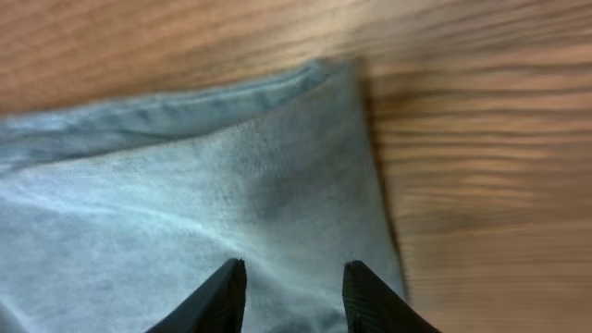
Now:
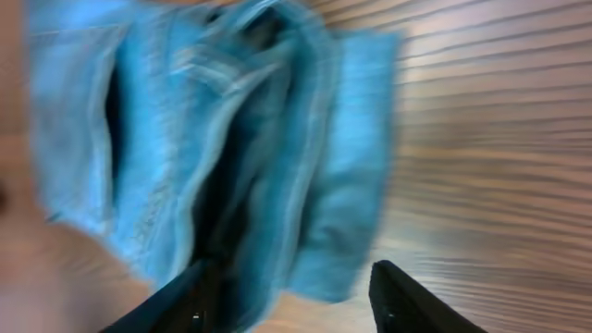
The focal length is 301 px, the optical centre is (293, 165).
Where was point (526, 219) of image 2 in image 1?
[417, 150]
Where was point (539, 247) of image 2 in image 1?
[436, 181]
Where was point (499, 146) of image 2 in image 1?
[370, 61]
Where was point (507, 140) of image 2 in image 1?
[378, 50]
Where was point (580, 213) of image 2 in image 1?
[471, 129]
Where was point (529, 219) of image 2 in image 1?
[420, 149]
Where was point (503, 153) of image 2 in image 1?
[377, 68]
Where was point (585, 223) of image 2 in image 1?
[477, 141]
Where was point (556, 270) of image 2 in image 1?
[457, 205]
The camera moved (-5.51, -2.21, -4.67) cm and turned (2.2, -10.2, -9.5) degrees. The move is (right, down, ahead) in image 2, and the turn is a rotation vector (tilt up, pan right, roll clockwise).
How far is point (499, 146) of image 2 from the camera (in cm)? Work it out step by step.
Same point in image 1: (370, 61)
Lens distortion: small
Corrected for the turn = (370, 61) rotated by (-2.2, 10.2, 9.5) degrees = (446, 86)
Parallax in y = 86 - 146 = -60 px
Pixels from centre = 86 - 165 = -79 px
Depth = (focal length * move down - pixels from centre * move ahead) / parallax = (301 * (-2.21) - (-79) * (-4.67)) / (-60) = (-665.21 - 368.93) / (-60) = -1034.14 / (-60) = 17.2 cm
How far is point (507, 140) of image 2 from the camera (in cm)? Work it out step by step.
Same point in image 1: (378, 50)
Lens distortion: small
Corrected for the turn = (378, 50) rotated by (-2.2, 10.2, 9.5) degrees = (456, 76)
Parallax in y = 76 - 140 = -64 px
Pixels from centre = 76 - 165 = -89 px
Depth = (focal length * move down - pixels from centre * move ahead) / parallax = (301 * (-2.21) - (-89) * (-4.67)) / (-64) = (-665.21 - 415.63) / (-64) = -1080.84 / (-64) = 16.9 cm
